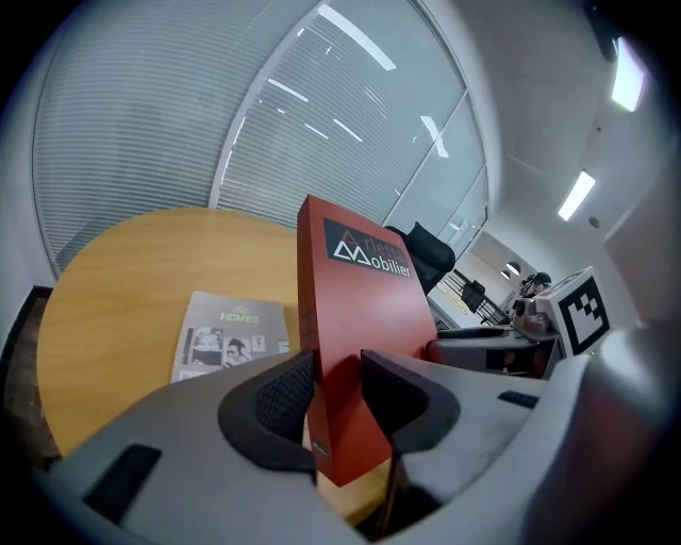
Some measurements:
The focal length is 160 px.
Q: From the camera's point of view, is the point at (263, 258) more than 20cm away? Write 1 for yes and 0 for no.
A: 1
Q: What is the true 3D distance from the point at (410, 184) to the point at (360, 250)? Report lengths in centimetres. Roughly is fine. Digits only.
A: 127
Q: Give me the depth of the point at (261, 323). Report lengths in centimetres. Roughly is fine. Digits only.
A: 26
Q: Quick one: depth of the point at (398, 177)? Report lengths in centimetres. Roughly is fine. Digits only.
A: 101
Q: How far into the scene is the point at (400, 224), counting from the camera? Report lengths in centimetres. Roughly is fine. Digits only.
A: 135
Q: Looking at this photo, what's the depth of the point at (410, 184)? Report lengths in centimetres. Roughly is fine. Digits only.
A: 109
